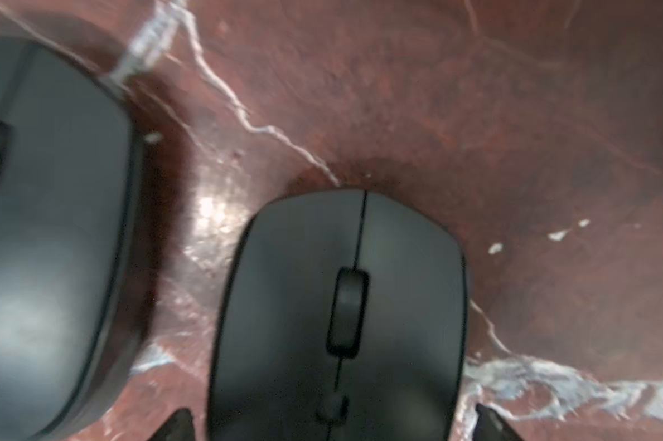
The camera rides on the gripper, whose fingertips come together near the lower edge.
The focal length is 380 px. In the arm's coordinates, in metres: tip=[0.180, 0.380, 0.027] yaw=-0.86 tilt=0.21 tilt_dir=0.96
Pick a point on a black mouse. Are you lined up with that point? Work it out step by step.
Black mouse: pixel (342, 323)
Spot straight below the gripper: (335, 428)
Gap right in the picture ≈ 0.002 m
Gap up in the picture ≈ 0.031 m
Picture right, in the arm's axes = (cos(yaw), sin(yaw)) = (cos(-0.86), sin(-0.86)) = (0.652, -0.758)
Picture up, in the arm's axes = (-sin(yaw), cos(yaw)) = (0.758, 0.652)
Move = gap right · picture right + gap up · picture up = 0.002 · (0.652, -0.758) + 0.031 · (0.758, 0.652) = (0.025, 0.019) m
Target = tip + move = (0.180, 0.380) + (0.025, 0.019) = (0.205, 0.399) m
Distance to move = √(0.025² + 0.019²) = 0.031 m
Lined up (within 0.02 m)? 0.031 ≥ 0.02, so no
